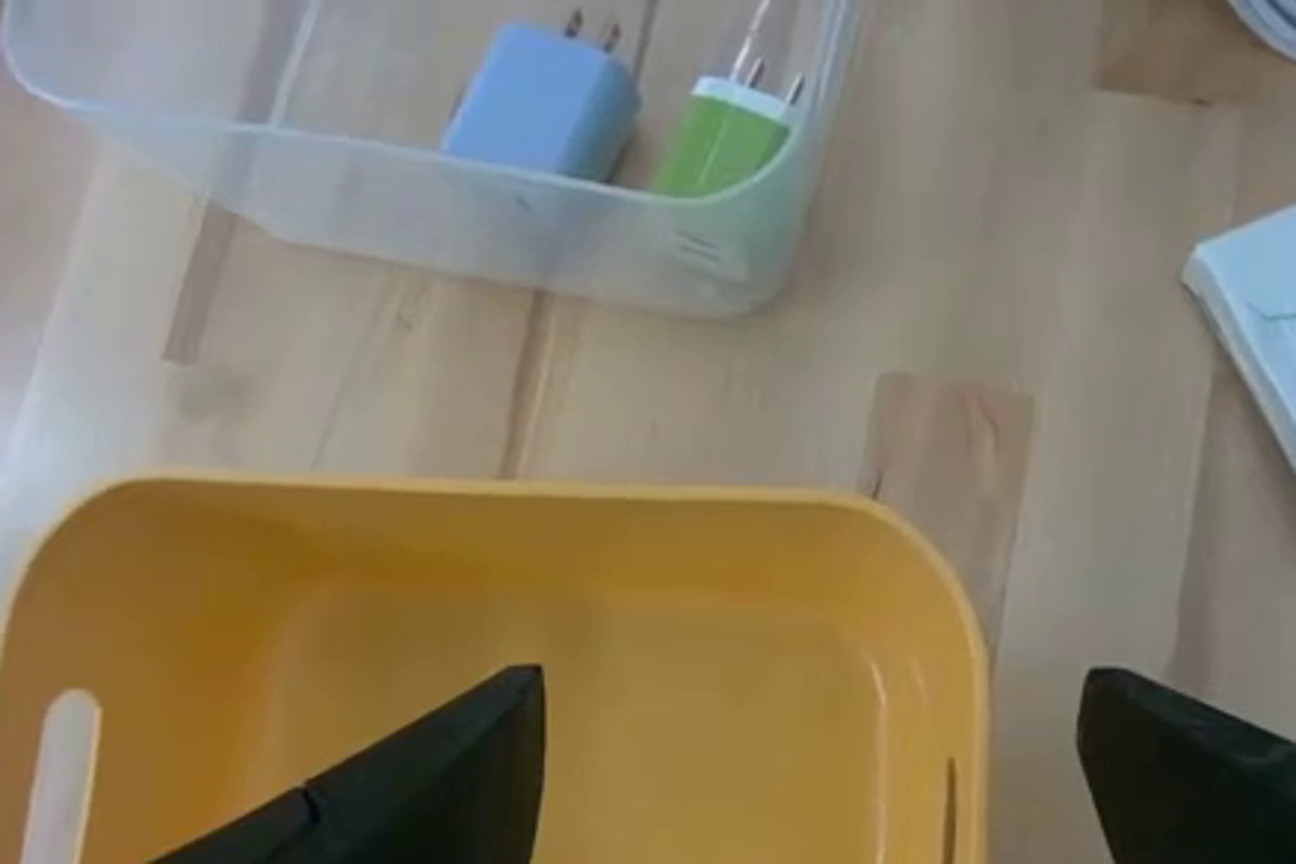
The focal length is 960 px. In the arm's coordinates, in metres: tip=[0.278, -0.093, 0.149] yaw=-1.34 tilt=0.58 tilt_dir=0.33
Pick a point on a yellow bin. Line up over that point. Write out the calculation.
Yellow bin: pixel (664, 776)
Spot straight below the gripper: (806, 739)
Offset right in the picture ~ -0.038 m
Offset up in the picture ~ -0.010 m
Picture right, in the arm's axes = (cos(yaw), sin(yaw)) = (cos(-1.34), sin(-1.34)) = (0.229, -0.973)
Picture up, in the arm's axes = (-sin(yaw), cos(yaw)) = (0.973, 0.229)
Move = offset right * picture right + offset up * picture up = -0.038 * (0.229, -0.973) + (-0.010) * (0.973, 0.229) = (-0.018, 0.035) m
Target = tip + move = (0.278, -0.093) + (-0.018, 0.035) = (0.260, -0.058) m
Distance to move = sqrt((-0.018)**2 + 0.035**2) = 0.039 m
Lined up before the move (within 0.02 m)? 0.039 >= 0.02, so no
